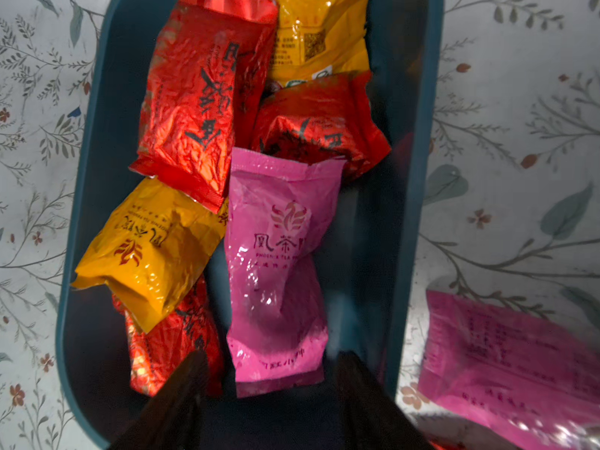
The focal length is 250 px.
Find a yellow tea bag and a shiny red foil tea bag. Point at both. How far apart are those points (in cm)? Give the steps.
Yellow tea bag: pixel (150, 250), depth ≈ 12.4 cm
Shiny red foil tea bag: pixel (213, 49), depth ≈ 12.0 cm
Gap across the image ≈ 9.5 cm
Depth gap = 12.4 − 12.0 = 0.4 cm
Total distance = √(gap across the image² + depth gap²) = √(9.5² + 0.4²) = 9.5 cm
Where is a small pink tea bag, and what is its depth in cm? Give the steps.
Location: (283, 194)
Edges: (265, 392), (288, 160)
Size in pixels = √((288 − 265)² + (392 − 160)²) = 233 px
Actual size ≈ 11.0 cm
Depth = focal length × actual size ÷ size in pixels = 250 × 11.0 ÷ 233 = 11.8 cm
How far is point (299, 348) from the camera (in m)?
0.125
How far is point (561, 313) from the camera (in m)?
0.133
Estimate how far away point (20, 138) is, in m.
0.243
